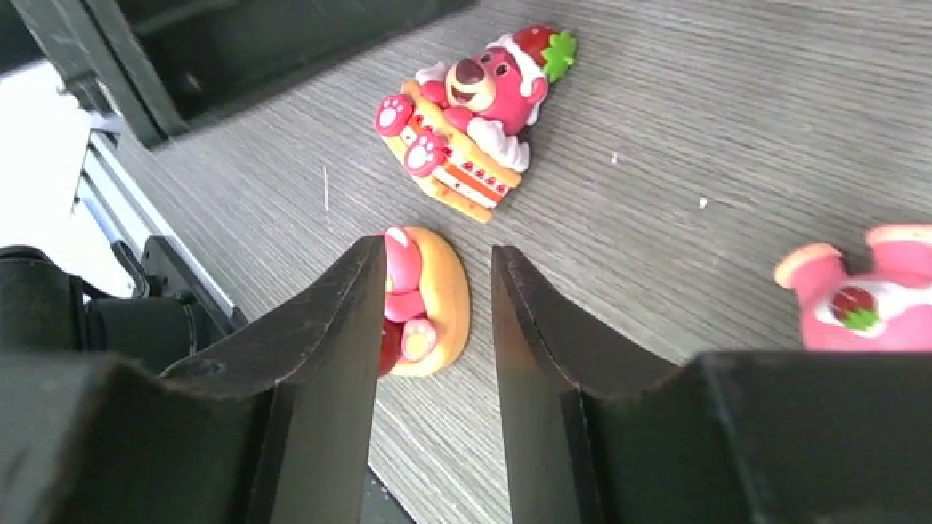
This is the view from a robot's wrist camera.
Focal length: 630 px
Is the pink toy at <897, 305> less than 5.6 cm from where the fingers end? Nope
